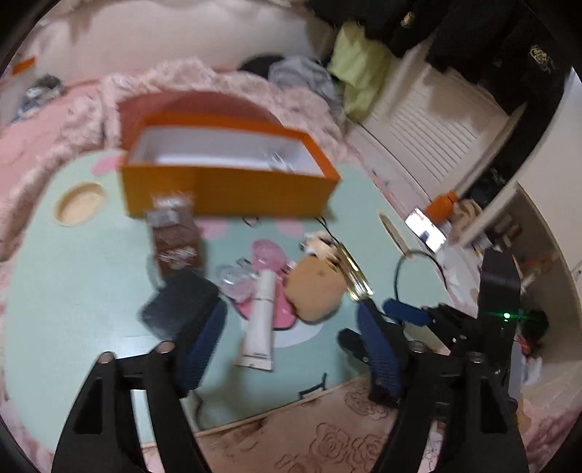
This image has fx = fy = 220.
1. Depth estimate for the spot at (155, 361), please.
6.2 cm
2. How far from the spot at (230, 417) is the spot at (311, 74)?
128.3 cm
3. Estimate the distance that separates the spot at (455, 311) and the spot at (119, 302).
32.0 cm
4. how far is it the spot at (277, 330) to the spot at (379, 258)
17.8 cm
5. what is distance of the spot at (311, 74) to the camera
90.9 cm
6. depth of the spot at (455, 311)
18.2 cm
